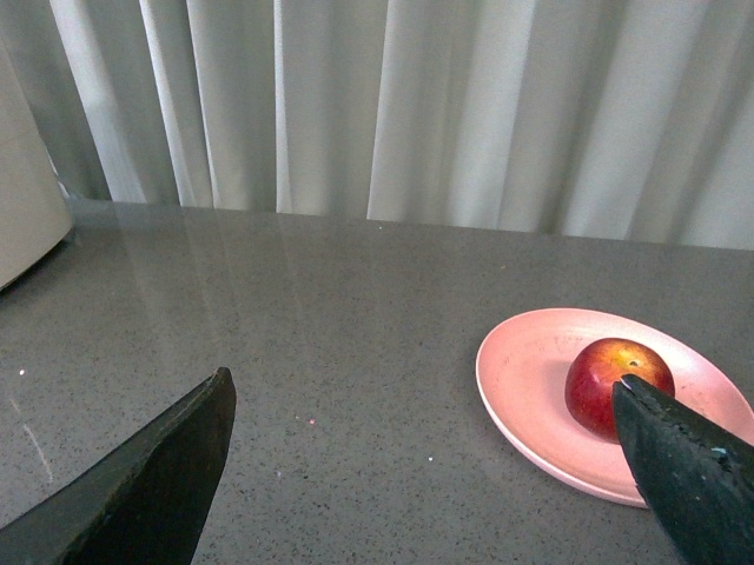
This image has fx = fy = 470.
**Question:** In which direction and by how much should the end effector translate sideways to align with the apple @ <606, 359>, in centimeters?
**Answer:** Right 17 cm.

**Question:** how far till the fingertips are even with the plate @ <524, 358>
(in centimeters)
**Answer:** 30 cm.

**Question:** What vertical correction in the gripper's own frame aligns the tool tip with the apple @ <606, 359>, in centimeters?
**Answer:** Down 16 cm.

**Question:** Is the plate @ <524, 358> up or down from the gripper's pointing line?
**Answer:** Down.

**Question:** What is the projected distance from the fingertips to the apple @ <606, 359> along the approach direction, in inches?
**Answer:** 8 in.

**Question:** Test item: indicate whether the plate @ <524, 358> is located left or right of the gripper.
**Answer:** Right.

